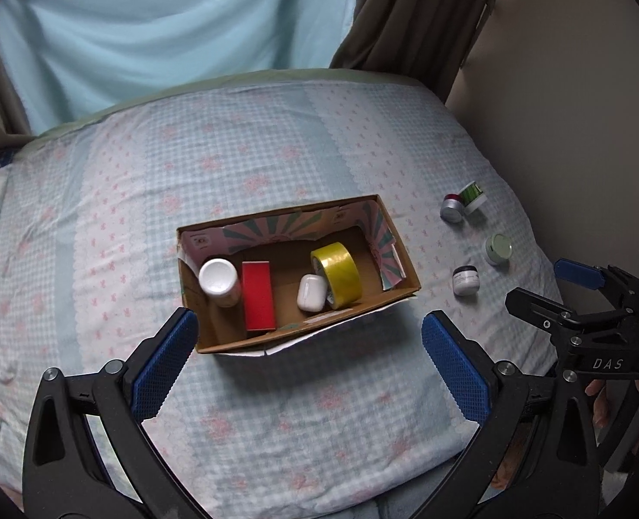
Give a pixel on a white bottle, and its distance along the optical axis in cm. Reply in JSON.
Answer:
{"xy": [219, 281], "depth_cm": 30.7}

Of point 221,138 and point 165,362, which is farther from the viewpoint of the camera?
point 221,138

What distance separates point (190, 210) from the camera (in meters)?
0.444

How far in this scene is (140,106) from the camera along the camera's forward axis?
50.4 centimetres

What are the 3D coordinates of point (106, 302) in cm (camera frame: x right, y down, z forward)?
(-36.8, 8.6, 34.9)

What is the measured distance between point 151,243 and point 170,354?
404 mm

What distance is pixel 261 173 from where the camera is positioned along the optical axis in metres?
0.499

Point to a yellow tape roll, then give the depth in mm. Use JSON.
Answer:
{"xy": [337, 275], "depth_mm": 363}

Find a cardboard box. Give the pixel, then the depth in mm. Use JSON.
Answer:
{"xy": [400, 267], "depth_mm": 393}

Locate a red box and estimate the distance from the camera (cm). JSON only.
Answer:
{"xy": [258, 295], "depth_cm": 37.7}

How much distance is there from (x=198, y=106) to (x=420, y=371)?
75.5cm

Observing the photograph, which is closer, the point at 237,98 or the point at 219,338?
the point at 219,338

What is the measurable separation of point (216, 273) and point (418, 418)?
15.72 inches

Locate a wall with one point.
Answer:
[571,101]

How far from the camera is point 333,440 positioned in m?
0.346

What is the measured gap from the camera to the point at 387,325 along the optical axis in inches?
17.24

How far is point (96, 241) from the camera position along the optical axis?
1.245ft

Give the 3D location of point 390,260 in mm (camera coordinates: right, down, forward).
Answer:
(115, 2, 419)

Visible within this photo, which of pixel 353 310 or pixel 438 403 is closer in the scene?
pixel 353 310

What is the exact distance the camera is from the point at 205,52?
2.135ft

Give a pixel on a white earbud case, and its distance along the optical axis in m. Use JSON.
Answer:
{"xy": [311, 292], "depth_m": 0.415}

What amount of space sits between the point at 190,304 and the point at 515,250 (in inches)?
28.28

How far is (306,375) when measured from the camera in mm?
385
